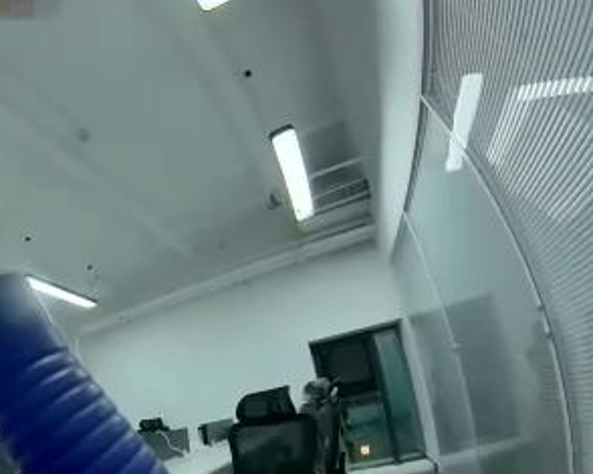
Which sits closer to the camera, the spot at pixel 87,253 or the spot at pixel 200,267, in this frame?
spot at pixel 87,253
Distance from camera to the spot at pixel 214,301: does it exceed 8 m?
no
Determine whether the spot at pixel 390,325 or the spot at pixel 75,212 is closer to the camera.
spot at pixel 75,212
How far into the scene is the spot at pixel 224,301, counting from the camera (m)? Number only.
4.29
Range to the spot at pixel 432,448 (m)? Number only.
3.07
